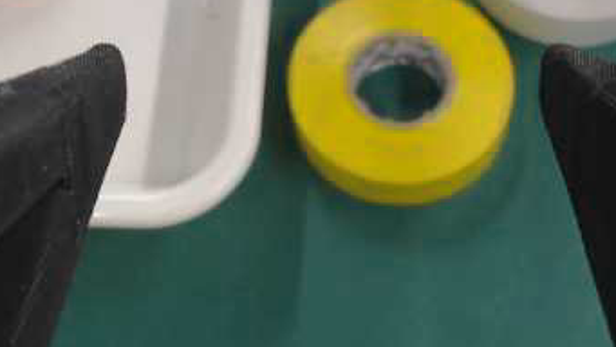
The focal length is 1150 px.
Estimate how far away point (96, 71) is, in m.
0.149
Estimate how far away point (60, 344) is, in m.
0.357
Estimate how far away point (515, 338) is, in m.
0.354
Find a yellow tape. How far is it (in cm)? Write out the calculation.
Pixel: (421, 161)
Endpoints: (289, 94), (513, 94)
Size in the image = 513 - 289 = 224 px
Physical size ≈ 7.3 cm
Depth = focal length × physical size / size in the image = 1150 × 7.3 / 224 = 37.5 cm
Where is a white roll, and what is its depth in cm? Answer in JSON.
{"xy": [550, 0], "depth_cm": 39.6}
